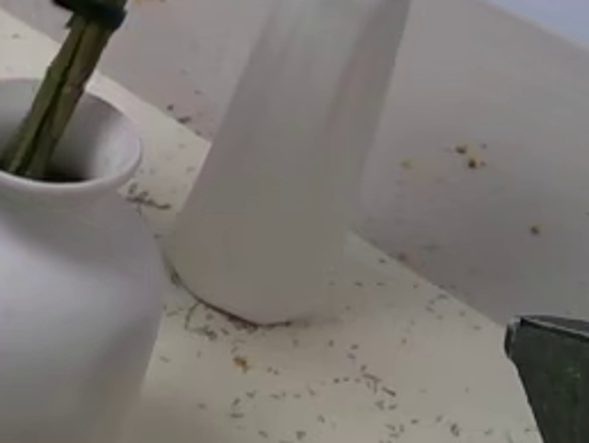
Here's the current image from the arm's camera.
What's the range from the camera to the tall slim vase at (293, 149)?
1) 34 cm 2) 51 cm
1

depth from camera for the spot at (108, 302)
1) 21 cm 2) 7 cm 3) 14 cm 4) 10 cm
1

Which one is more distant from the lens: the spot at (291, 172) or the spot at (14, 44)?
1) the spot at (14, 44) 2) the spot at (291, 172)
1

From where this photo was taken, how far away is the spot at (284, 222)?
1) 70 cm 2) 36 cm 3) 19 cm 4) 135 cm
2

